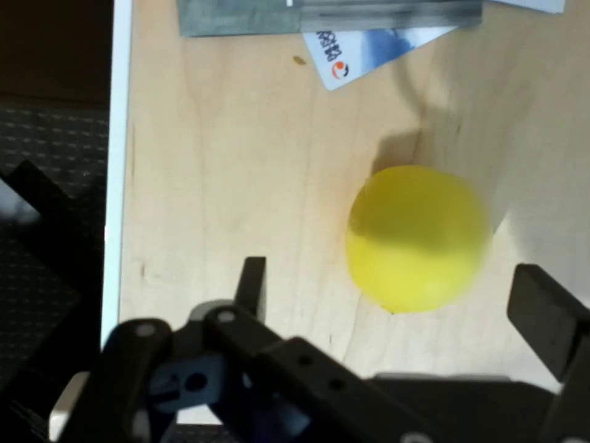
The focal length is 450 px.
The camera is separated from the point at (367, 151) by 24.8 cm.
The camera is separated from the point at (169, 221) by 24.3 cm.
The camera is separated from the point at (377, 67) by 23.7 cm.
The camera is separated from the point at (131, 256) by 24.5 cm.
